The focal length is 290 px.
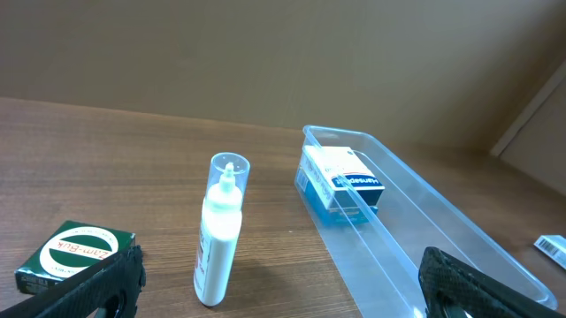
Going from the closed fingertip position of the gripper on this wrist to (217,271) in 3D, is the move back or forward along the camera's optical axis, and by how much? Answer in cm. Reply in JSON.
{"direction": "forward", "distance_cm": 13.9}

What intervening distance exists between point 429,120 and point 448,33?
0.765 feet

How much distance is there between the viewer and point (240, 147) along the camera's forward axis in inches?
21.26

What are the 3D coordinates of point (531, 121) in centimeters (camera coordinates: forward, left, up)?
(86.2, -75.4, 11.7)

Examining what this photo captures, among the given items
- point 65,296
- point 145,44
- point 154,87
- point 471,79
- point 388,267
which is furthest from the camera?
point 471,79

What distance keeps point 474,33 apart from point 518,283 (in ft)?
2.086

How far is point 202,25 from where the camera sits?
0.508m

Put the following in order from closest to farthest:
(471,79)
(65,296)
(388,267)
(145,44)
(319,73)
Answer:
(65,296)
(388,267)
(145,44)
(319,73)
(471,79)

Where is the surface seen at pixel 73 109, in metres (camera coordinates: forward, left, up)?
(0.505, 0.373, 0.090)

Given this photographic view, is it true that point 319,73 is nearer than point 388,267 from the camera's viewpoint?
No

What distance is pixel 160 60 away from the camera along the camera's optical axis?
1.707ft

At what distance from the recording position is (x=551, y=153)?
2.662 feet

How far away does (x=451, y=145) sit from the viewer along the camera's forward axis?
0.886 meters

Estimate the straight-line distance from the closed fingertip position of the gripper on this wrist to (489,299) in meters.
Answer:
0.057

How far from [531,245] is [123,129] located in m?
0.740

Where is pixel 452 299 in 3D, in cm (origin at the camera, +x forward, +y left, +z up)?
(7.8, -4.6, -3.8)

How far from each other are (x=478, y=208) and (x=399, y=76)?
1.117ft

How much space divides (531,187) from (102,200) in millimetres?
983

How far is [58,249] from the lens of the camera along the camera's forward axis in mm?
243

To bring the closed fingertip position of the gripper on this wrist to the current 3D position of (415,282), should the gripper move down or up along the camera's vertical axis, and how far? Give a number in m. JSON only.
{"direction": "down", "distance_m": 0.063}

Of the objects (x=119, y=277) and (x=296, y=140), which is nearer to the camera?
(x=119, y=277)

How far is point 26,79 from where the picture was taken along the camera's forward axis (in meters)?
0.478

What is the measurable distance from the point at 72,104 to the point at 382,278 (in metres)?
0.577

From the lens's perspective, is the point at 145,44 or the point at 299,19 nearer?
the point at 145,44

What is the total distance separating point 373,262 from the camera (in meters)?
0.276

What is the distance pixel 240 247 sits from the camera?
33.1 cm

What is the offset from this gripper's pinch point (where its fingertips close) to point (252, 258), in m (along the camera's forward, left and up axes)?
(0.226, 0.034, -0.077)
